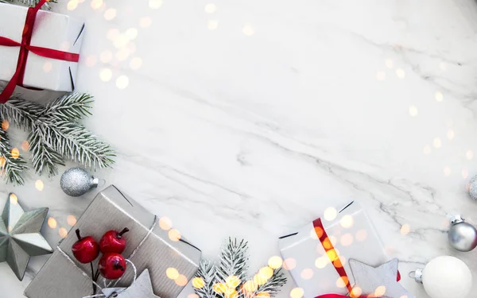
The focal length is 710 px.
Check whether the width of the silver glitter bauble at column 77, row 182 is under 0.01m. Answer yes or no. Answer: No.
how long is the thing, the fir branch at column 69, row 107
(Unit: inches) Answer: Somewhere around 2.0in.
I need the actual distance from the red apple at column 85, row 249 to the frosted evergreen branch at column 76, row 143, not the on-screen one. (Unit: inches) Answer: Around 4.4in, point to point.
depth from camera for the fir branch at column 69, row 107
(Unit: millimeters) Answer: Depth: 707mm.
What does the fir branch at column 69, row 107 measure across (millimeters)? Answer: About 27mm across.
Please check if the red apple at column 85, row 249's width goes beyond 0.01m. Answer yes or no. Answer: Yes.
